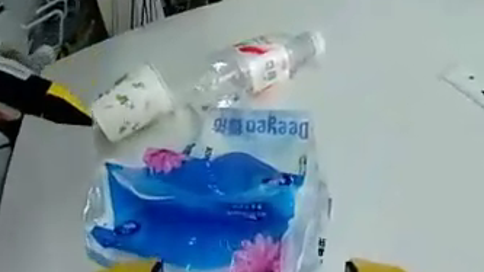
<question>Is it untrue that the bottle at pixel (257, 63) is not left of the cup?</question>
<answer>no</answer>
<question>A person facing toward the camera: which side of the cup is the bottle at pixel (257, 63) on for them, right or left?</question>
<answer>left</answer>
